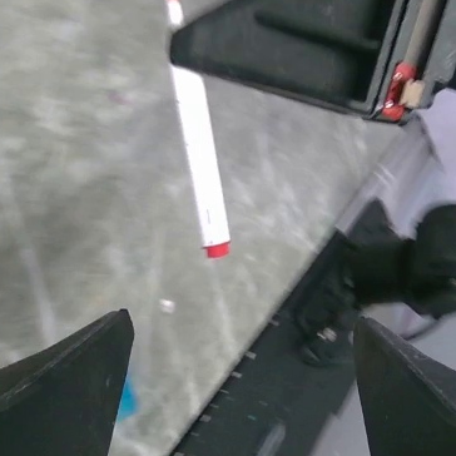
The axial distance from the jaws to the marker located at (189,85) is 99 mm.
